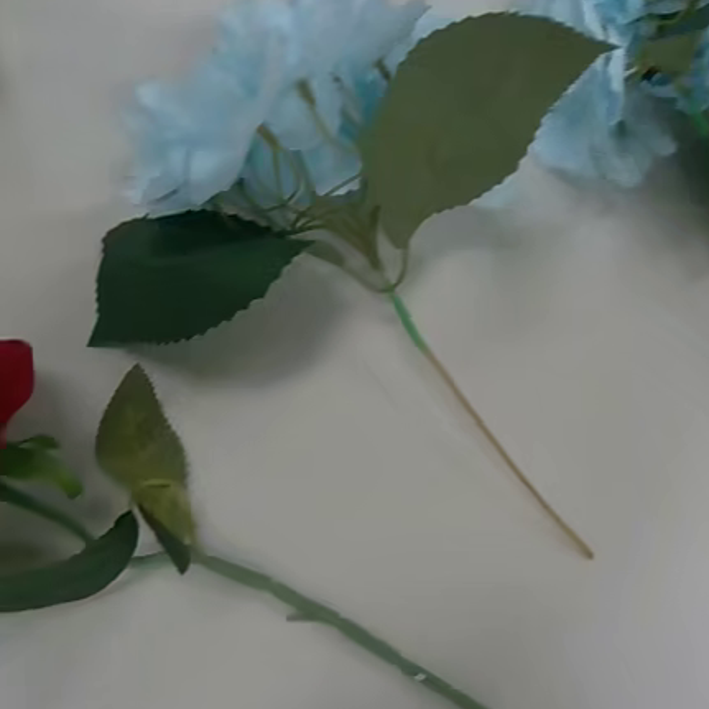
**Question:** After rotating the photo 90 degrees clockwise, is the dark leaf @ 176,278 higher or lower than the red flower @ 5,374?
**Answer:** lower

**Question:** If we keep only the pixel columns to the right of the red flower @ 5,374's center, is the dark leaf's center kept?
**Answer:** yes

